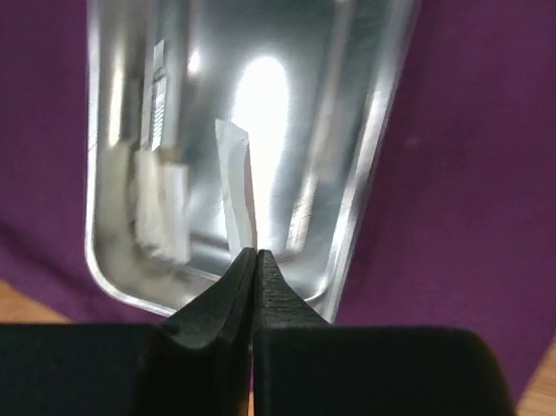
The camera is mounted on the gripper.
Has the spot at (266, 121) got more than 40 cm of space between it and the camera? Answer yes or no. No.
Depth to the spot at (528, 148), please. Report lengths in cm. 20.4 cm.
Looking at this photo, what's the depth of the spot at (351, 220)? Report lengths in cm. 23.9 cm.
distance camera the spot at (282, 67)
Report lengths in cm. 22.7 cm.
